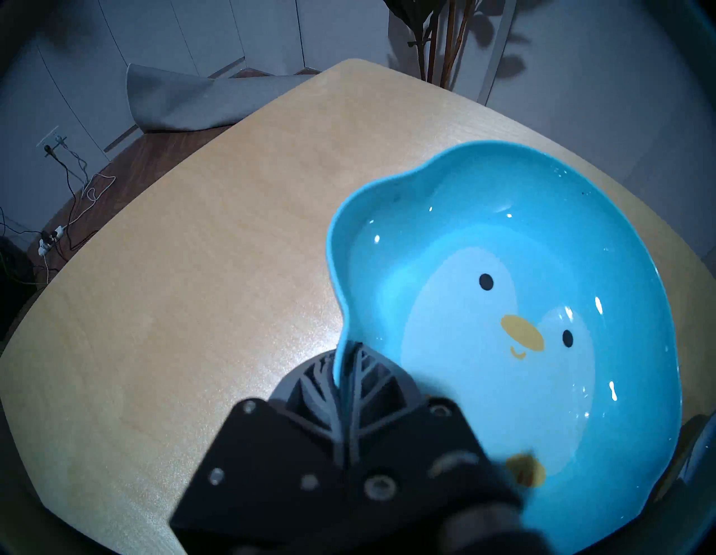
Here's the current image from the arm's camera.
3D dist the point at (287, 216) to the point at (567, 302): 22.0 cm
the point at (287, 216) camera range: 22.7 cm
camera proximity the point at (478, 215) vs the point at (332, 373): The point at (332, 373)
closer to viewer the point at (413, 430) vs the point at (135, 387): The point at (413, 430)
